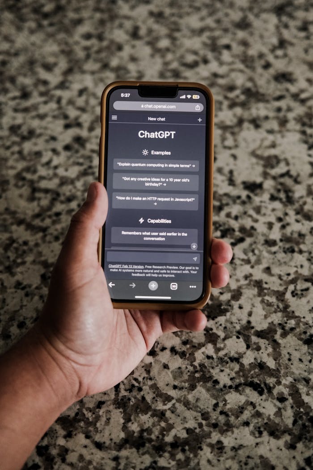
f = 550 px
Operator: how long is the brown phone case at [209, 197] actually, not in the image
(in inches)
Robot: Taking its longest dimension, the brown phone case at [209, 197] measures about 5.9 in.
Operator: Estimate the smartphone's real width, not how big it looks in the image. (in inches)
Robot: A grasp on the smartphone requires a jaw opening of about 2.7 in.
Operator: The brown phone case at [209, 197] — depth (inches)?
Robot: As far as I can tell, the brown phone case at [209, 197] is 14.2 in from the camera.
